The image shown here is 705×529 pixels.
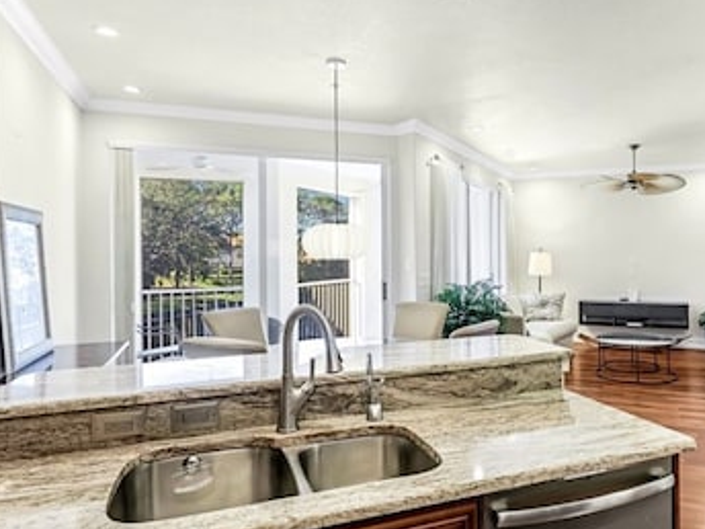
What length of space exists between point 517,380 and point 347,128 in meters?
3.93

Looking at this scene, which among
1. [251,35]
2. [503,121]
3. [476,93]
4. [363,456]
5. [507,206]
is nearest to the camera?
[363,456]

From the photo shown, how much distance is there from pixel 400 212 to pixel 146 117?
7.60ft

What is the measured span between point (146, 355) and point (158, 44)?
3.12m

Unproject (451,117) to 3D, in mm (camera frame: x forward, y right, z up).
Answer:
(5220, 953, 1367)

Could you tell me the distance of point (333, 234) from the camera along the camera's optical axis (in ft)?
14.6

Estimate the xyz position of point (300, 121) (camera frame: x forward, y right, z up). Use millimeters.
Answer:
(5386, -433, 1310)

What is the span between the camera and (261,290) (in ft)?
18.3

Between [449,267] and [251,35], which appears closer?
[251,35]

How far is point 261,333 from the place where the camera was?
14.1 ft

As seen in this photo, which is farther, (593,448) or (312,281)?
(312,281)

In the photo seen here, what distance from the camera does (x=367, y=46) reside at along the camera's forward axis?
3474 millimetres

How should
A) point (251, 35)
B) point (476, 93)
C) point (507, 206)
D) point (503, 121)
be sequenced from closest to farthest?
point (251, 35) → point (476, 93) → point (503, 121) → point (507, 206)

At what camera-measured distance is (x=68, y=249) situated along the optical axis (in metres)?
4.60

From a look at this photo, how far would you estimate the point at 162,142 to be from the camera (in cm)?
510

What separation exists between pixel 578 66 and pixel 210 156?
323 cm

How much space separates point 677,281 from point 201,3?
7.33 m

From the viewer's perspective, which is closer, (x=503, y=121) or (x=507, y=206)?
(x=503, y=121)

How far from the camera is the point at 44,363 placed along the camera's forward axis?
3.39 m

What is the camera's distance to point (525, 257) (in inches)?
353

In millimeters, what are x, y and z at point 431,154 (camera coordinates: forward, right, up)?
(5716, 832, 1113)

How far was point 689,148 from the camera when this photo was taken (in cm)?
631

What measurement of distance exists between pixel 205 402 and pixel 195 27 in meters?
2.37
